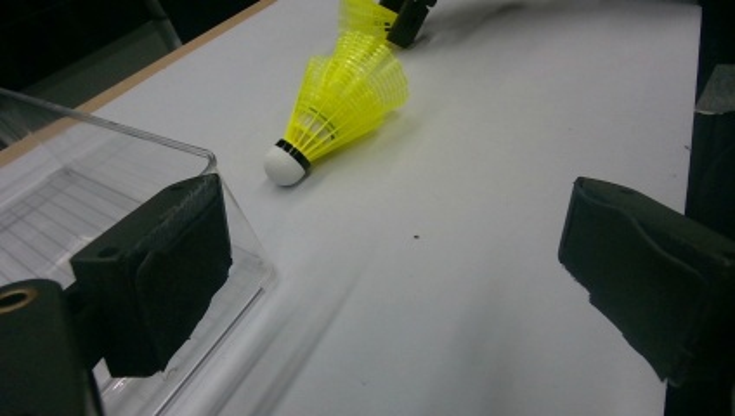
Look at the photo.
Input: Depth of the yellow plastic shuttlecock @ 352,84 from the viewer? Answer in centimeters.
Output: Somewhere near 24.3 centimeters.
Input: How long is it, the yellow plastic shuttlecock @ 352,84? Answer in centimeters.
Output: Approximately 11.4 centimeters.
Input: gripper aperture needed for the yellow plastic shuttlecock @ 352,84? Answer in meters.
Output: Maybe 0.050 meters.
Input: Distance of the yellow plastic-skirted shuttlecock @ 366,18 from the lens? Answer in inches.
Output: The depth is 13.1 inches.
